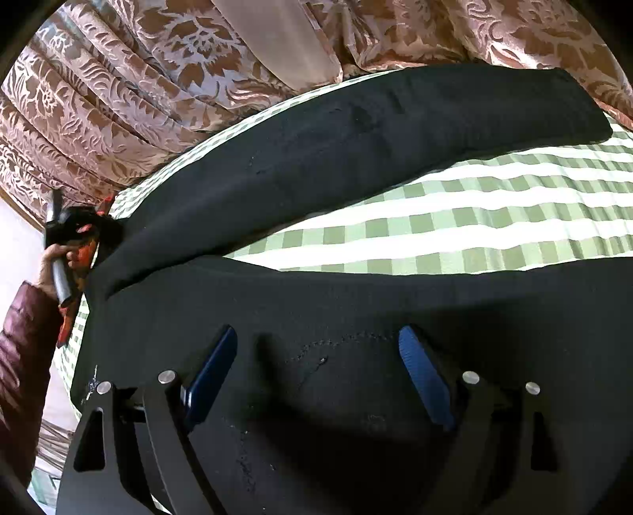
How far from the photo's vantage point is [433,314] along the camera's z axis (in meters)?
0.105

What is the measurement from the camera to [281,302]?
0.137 m

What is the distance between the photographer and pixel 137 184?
48.9 centimetres

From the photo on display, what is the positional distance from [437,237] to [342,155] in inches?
3.30

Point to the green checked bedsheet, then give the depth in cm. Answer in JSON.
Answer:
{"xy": [455, 206], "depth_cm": 13.5}

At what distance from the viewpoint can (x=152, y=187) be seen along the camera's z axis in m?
0.387

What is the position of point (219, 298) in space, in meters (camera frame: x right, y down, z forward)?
(-0.064, 0.022, 0.152)

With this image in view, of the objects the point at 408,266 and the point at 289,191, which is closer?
the point at 408,266

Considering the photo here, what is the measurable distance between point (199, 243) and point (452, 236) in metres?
0.182

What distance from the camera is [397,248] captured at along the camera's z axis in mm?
138

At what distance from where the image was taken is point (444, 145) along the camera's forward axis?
5.68 inches

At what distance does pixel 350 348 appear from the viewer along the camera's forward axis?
110 millimetres

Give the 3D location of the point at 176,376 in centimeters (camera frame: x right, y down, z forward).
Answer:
(-4.7, 3.8, 6.7)

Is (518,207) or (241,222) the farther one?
(241,222)

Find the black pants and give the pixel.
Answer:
(356, 130)

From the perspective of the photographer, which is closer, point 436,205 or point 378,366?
point 378,366

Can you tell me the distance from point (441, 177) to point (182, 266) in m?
0.215

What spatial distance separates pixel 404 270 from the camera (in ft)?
0.426

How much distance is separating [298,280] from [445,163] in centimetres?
13.6
